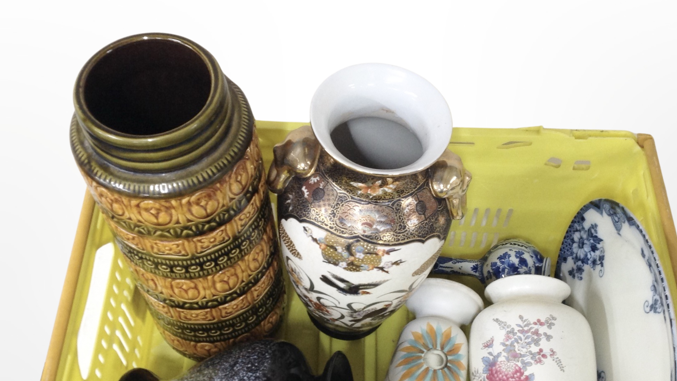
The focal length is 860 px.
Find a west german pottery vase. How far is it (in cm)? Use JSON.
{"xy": [181, 188], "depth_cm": 62.7}
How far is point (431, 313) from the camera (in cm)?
85.9
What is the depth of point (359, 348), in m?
0.900
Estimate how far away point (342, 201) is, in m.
0.686
